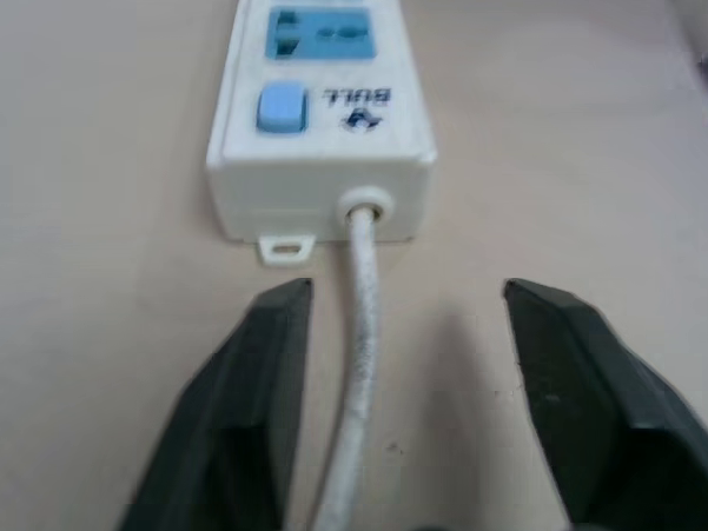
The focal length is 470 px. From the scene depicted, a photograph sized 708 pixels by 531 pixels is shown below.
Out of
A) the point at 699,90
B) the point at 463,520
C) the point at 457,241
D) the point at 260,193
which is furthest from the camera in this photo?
the point at 699,90

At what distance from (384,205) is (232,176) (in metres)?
0.039

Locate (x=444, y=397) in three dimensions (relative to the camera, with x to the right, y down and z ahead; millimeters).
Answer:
(22, 32, 114)

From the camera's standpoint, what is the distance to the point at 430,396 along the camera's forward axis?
0.375 feet

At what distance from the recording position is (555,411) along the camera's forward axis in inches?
3.08

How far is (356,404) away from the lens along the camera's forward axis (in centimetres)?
10.6

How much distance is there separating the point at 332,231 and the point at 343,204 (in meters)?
0.012

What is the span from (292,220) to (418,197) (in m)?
0.035

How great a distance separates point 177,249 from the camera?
142mm

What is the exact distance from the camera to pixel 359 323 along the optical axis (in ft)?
0.382

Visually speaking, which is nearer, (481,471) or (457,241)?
(481,471)

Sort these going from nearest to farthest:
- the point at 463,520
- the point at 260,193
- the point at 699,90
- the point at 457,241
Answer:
the point at 463,520
the point at 260,193
the point at 457,241
the point at 699,90

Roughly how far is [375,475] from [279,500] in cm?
3.9

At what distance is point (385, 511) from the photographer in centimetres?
9.9

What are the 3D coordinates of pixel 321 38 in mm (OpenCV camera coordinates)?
(-10, -71, 143)

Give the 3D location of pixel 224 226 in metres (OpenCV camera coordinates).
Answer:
(-0.036, -0.011, 0.130)

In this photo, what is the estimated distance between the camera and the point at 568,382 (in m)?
0.072

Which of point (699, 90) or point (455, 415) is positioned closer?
point (455, 415)

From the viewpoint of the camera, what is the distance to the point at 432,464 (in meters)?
0.105

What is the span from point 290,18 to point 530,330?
0.124m

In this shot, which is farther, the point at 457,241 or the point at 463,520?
the point at 457,241

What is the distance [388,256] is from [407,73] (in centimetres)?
5.4

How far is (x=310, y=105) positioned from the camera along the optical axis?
124 millimetres
